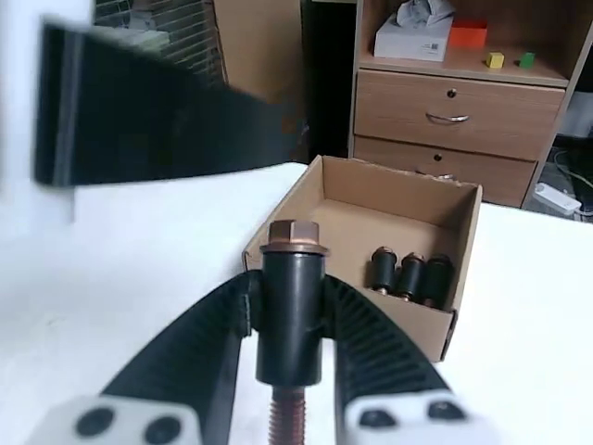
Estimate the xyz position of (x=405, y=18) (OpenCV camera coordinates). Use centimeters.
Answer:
(27.6, -56.2, 115.2)

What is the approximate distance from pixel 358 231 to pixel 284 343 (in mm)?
281

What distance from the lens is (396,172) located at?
0.384m

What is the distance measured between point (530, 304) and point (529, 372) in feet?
0.209

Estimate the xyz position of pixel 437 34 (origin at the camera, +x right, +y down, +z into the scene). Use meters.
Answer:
(0.346, -0.490, 1.093)

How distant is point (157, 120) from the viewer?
121mm

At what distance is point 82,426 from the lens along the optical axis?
71 mm

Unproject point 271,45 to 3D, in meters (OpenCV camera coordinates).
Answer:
(-0.102, -0.532, 1.262)

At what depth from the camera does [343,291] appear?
4.94 inches

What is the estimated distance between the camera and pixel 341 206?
16.84 inches

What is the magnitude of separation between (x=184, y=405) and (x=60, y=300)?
0.317 meters

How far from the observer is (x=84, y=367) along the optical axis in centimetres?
29.2

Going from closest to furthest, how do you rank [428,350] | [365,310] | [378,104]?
1. [365,310]
2. [428,350]
3. [378,104]

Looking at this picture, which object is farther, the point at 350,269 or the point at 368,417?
the point at 350,269

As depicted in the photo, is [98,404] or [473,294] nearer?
[98,404]

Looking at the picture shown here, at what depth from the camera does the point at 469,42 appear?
1191 mm

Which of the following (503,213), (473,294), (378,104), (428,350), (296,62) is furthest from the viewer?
(296,62)

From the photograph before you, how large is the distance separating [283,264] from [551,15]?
1332 mm

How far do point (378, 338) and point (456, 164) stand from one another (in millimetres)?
1163

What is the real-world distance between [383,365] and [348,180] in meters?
0.326

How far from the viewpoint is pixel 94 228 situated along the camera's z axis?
0.417m

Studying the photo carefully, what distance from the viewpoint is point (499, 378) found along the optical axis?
0.908 ft

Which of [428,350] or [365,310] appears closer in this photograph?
[365,310]
